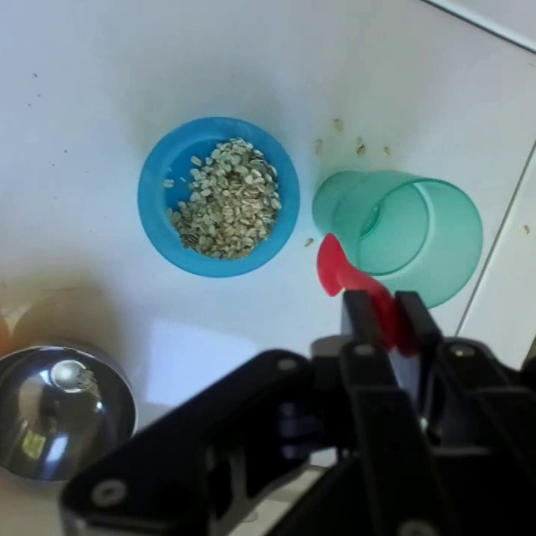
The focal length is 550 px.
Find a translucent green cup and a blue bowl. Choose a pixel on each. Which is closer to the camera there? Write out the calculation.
Translucent green cup: at (403, 218), depth ~ 33.4 cm
Blue bowl: at (194, 138), depth ~ 42.7 cm
Depths: 33.4 < 42.7
Answer: translucent green cup
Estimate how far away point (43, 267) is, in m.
0.44
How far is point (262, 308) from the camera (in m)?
0.48
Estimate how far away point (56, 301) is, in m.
0.45
